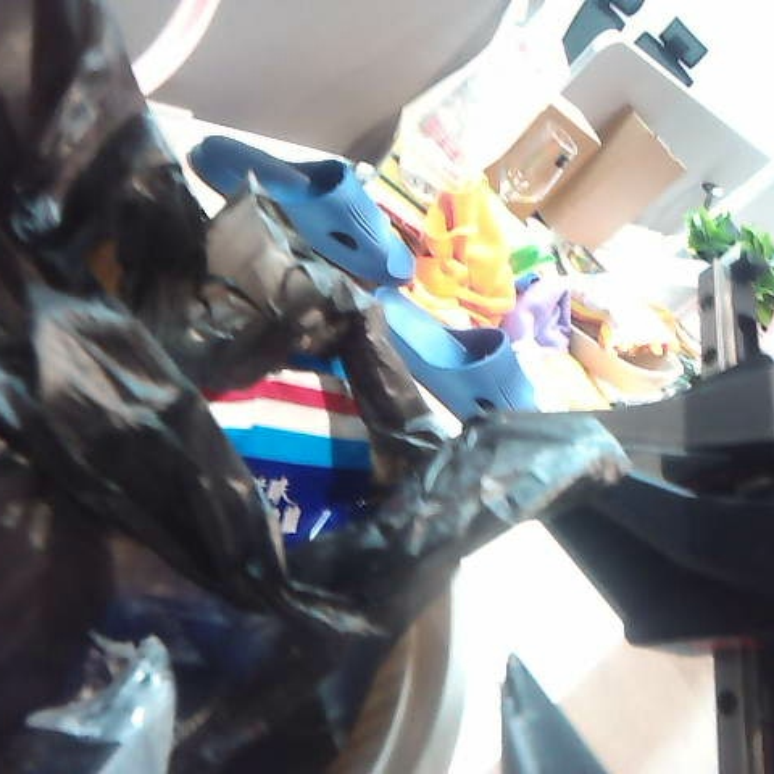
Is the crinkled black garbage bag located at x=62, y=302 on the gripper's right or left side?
Easy: left.

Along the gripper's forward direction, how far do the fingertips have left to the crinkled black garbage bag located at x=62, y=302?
4.6 cm forward.

